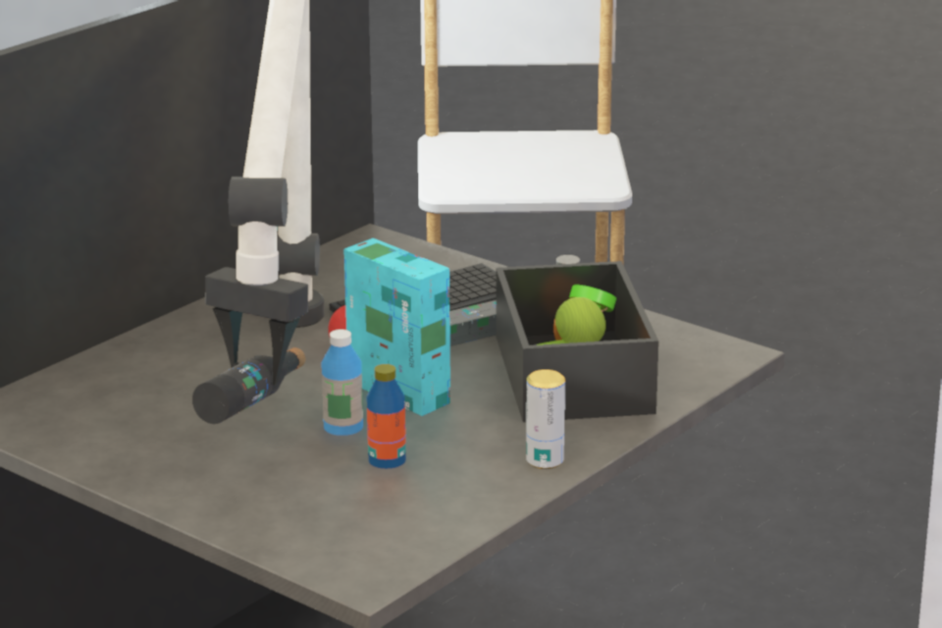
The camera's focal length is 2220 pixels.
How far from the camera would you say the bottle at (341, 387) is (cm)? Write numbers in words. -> three hundred twenty centimetres
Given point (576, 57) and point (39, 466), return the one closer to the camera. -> point (39, 466)
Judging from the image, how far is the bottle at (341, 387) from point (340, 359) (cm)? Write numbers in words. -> four centimetres
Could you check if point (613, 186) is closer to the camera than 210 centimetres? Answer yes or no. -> no
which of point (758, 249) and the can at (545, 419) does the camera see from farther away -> point (758, 249)
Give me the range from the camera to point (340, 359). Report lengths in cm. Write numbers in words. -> three hundred nineteen centimetres
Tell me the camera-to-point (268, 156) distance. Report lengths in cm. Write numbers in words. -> three hundred ten centimetres
